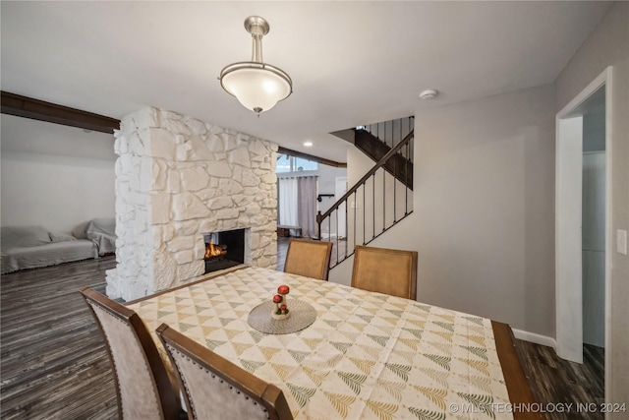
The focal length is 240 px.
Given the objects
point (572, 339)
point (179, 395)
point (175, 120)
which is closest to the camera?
point (179, 395)

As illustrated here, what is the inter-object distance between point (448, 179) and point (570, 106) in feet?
3.16

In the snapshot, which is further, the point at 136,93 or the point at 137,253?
the point at 137,253

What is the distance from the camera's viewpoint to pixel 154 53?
159 cm

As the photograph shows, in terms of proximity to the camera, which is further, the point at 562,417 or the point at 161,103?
the point at 161,103

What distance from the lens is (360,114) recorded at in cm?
270

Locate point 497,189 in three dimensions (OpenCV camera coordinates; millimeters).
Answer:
(1711, -193, 2219)

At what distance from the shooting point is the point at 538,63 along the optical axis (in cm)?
171

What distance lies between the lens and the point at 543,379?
171 cm

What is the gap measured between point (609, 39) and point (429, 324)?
68.8 inches

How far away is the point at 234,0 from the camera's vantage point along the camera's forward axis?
1.16 metres

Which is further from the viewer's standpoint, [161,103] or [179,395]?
[161,103]

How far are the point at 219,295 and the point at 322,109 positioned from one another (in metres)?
2.05

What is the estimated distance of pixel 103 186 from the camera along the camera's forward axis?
5797 millimetres

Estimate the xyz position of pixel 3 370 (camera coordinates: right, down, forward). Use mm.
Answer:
(-2347, 1208, 1793)

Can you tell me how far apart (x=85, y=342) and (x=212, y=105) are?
8.30ft

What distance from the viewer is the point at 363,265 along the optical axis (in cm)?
174

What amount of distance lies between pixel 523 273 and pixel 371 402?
2226 millimetres

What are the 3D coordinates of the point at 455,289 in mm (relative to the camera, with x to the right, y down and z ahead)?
(1431, 808, 2412)

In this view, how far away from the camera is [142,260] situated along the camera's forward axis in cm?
263

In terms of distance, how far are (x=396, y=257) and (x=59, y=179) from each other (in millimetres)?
7098

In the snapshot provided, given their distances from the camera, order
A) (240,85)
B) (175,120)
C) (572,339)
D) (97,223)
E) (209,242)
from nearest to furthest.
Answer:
(240,85) < (572,339) < (175,120) < (209,242) < (97,223)

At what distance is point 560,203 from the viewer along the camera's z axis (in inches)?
73.3
